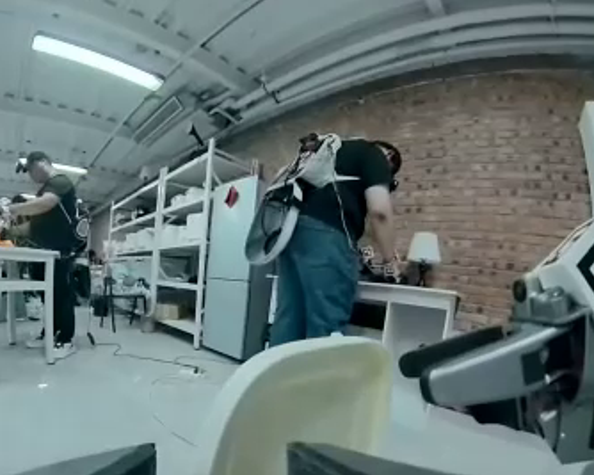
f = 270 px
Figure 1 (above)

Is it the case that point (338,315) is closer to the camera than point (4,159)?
yes
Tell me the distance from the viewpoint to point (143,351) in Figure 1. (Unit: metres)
roughly 1.85 m
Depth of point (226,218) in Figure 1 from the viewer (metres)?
roughly 2.31 m
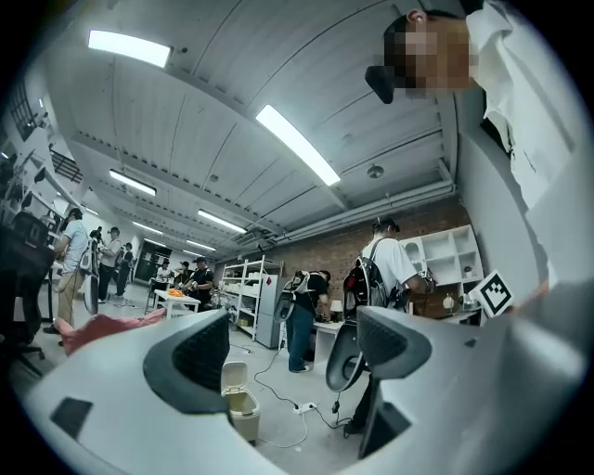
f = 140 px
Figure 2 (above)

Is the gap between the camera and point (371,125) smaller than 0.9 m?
no
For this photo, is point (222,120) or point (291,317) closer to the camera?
point (222,120)
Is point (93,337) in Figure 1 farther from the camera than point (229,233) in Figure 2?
no
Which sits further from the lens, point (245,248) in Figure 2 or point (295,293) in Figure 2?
point (245,248) in Figure 2
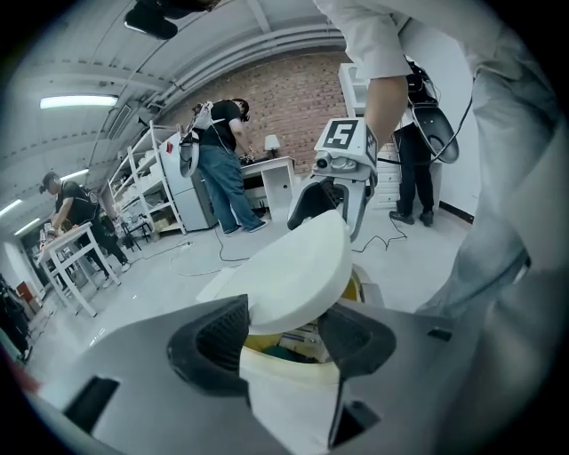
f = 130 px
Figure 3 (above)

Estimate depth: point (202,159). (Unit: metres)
roughly 1.11 m
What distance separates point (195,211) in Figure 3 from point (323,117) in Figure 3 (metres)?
roughly 2.35 m
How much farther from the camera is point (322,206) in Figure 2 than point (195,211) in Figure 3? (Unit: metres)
1.02 m
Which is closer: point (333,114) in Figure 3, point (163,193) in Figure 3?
point (333,114) in Figure 3
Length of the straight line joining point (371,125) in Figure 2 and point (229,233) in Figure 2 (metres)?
roughly 4.77 m
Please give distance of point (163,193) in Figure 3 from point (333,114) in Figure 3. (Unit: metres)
roughly 3.53 m
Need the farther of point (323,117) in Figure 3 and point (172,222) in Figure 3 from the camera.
point (172,222) in Figure 3
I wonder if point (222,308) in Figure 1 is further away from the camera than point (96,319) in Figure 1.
no
